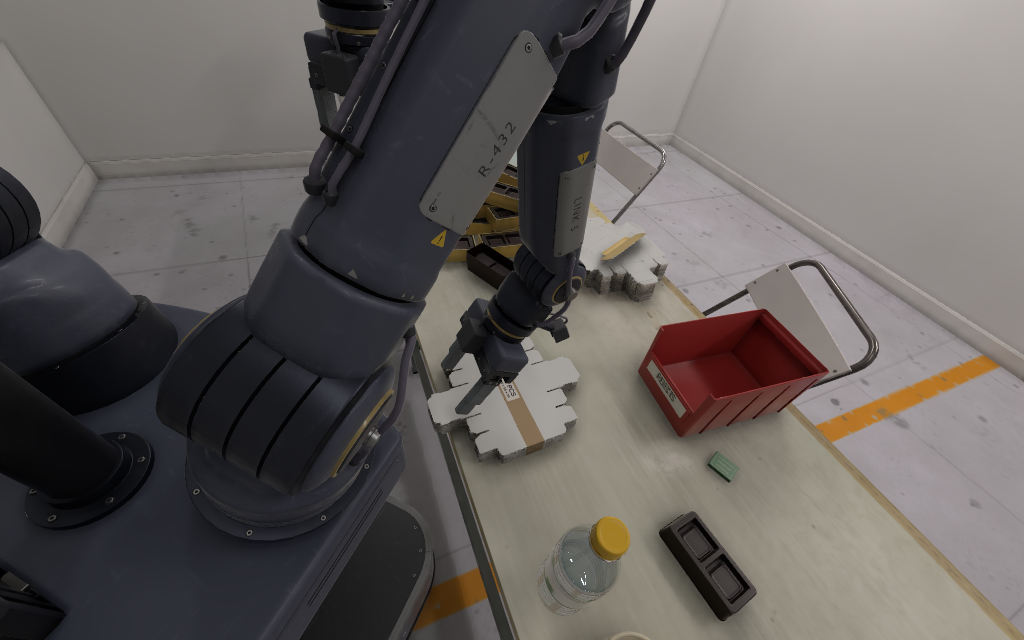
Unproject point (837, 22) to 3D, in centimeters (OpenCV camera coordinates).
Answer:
(198.1, -181.1, 236.7)

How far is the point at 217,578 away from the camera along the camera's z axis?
1.068 ft

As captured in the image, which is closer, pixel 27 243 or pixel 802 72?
pixel 27 243

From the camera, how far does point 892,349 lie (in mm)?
2024

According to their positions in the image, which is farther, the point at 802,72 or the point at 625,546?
the point at 802,72

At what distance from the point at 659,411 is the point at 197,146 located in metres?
2.933

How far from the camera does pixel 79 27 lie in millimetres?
1822

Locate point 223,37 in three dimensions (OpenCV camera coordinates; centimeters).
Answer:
(-150.8, -147.6, 203.2)

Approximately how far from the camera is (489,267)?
2.722ft

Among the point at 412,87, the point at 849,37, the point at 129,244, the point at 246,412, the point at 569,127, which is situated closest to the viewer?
the point at 412,87

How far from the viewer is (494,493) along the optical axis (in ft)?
1.823

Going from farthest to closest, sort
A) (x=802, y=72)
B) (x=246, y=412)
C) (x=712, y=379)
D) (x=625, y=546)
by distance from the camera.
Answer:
1. (x=802, y=72)
2. (x=712, y=379)
3. (x=625, y=546)
4. (x=246, y=412)

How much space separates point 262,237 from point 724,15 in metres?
3.626

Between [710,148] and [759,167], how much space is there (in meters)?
0.498

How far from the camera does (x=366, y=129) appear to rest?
0.195 m

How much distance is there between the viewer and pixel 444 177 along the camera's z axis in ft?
0.666

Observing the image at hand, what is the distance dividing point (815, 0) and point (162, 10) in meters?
3.680

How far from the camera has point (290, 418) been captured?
22.0 centimetres

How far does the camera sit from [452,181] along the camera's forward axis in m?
0.206

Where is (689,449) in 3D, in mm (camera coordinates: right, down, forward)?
(293, 213, 641)

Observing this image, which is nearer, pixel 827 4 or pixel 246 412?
pixel 246 412

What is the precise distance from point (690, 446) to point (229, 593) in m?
0.621

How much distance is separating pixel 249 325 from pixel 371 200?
10.5 cm
